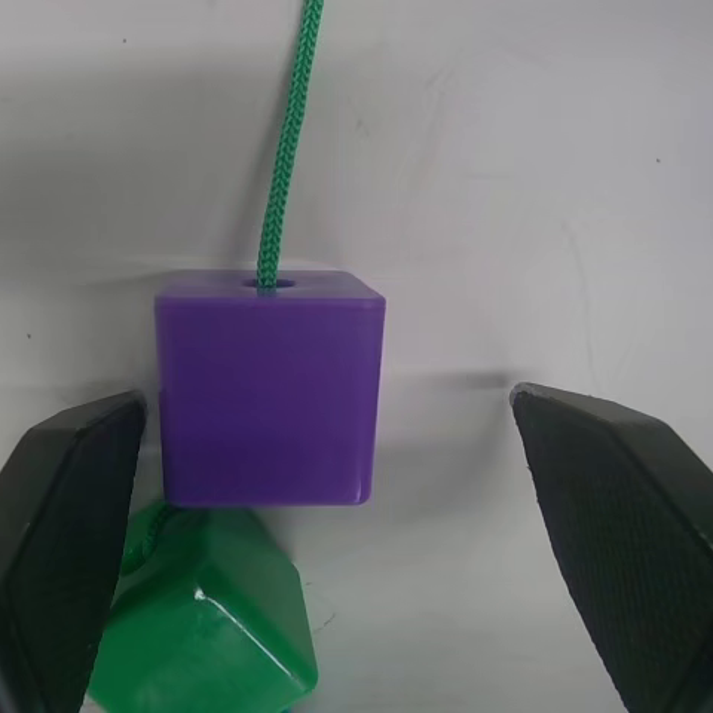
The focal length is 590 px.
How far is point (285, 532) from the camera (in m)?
0.12
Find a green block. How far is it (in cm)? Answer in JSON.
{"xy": [208, 635], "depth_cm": 8.5}
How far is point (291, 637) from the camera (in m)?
0.09
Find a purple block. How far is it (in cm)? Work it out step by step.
Location: (268, 375)
Opposite edges: (162, 388), (378, 388)
Size in pixels = 378 - 162 = 216 px
Real size ≈ 3.0 cm
Distance from the camera = focal length × real size / size in pixels = 590 × 3.0 / 216 = 8.2 cm
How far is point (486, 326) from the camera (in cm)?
10.9
